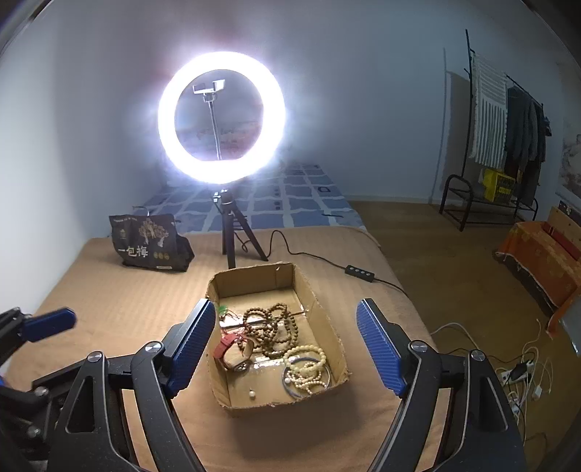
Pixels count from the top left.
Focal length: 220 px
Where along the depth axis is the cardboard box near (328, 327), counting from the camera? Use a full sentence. From the viewpoint of this photo, the cardboard box near (328, 327) is 12.0 in away.
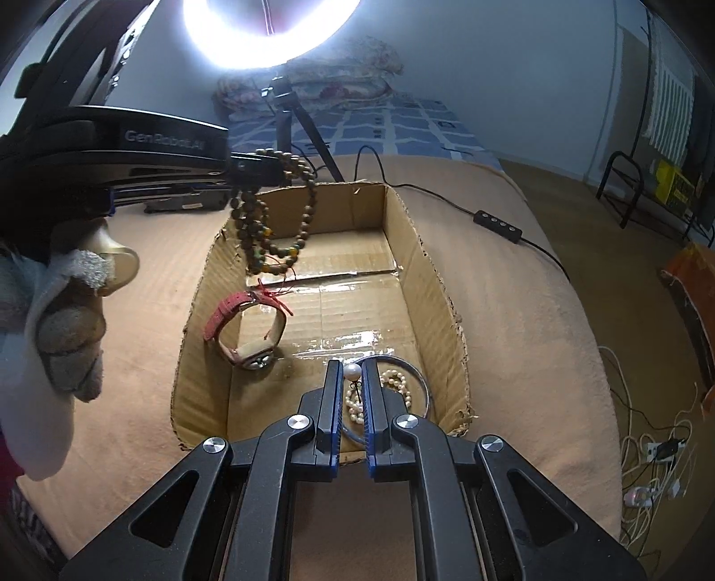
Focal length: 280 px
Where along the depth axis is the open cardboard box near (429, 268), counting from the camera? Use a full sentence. From the viewpoint of this photo, the open cardboard box near (429, 268) is 7.8 in away.
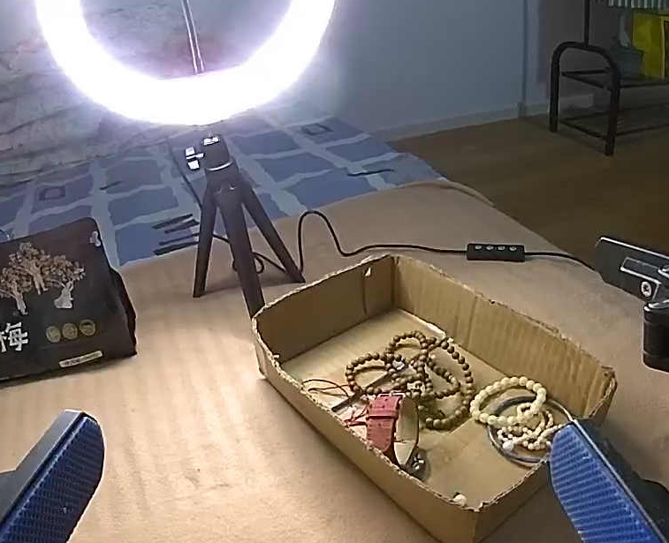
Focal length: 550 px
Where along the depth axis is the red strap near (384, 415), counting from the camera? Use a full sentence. From the viewpoint of this photo, the red strap near (384, 415) is 13.7 in away.
